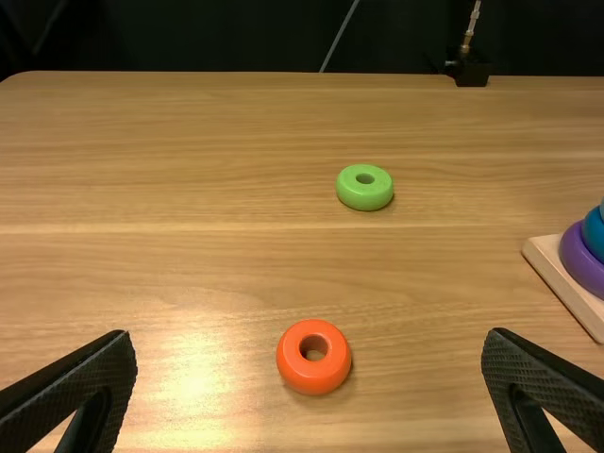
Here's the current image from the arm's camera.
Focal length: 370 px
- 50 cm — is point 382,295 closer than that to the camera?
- Yep
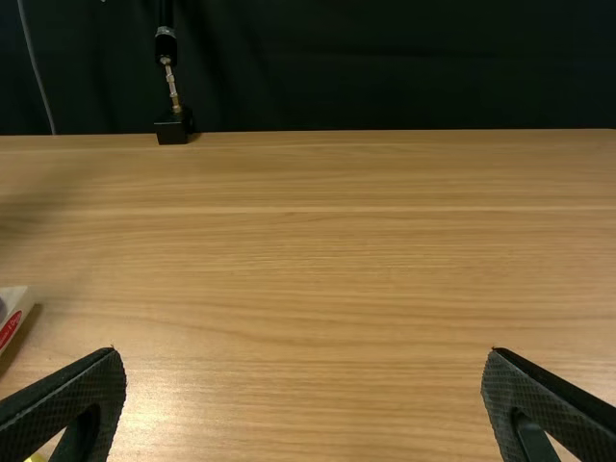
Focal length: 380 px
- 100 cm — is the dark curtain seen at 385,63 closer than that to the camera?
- Yep
